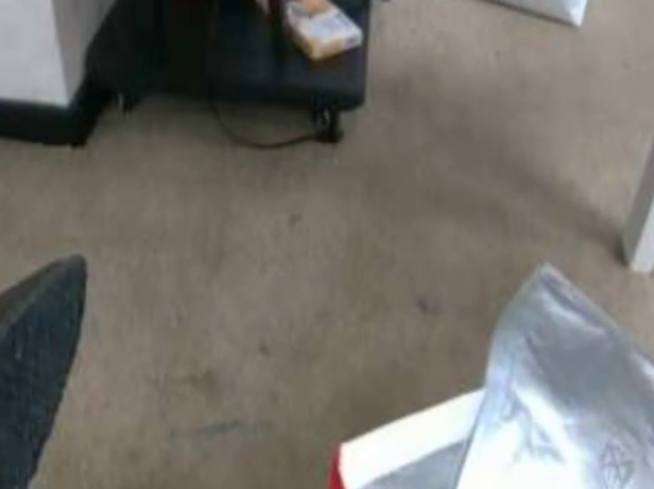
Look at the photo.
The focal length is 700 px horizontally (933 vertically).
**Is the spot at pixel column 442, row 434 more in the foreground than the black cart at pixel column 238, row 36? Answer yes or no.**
yes

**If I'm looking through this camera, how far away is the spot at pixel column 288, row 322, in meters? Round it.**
0.84 meters

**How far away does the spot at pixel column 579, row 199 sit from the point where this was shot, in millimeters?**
1032 millimeters

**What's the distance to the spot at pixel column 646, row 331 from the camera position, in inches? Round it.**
34 inches

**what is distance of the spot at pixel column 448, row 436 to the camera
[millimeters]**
380 millimeters

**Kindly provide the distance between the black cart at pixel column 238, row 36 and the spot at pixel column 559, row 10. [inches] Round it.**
26 inches

